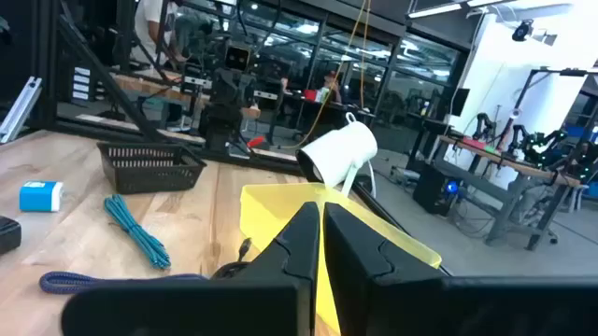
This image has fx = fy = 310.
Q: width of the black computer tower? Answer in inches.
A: approximately 16.5 inches
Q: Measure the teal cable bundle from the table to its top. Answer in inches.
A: approximately 0.7 inches
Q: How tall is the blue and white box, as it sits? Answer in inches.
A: approximately 1.4 inches
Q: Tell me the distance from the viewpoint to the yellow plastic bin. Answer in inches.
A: approximately 16.6 inches
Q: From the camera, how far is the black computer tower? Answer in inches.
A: approximately 132.2 inches
